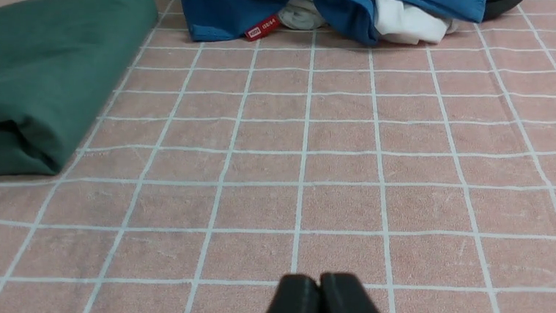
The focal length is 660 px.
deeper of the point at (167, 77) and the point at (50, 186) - The point at (167, 77).
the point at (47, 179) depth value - 16.5 inches.
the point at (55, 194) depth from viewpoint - 16.0 inches.
